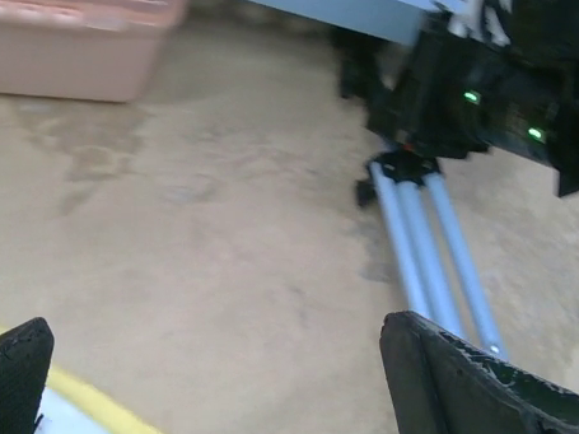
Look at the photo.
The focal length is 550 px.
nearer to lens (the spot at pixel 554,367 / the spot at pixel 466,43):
The spot at pixel 466,43.
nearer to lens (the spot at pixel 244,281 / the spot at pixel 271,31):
The spot at pixel 244,281.
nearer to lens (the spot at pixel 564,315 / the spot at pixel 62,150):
The spot at pixel 62,150.
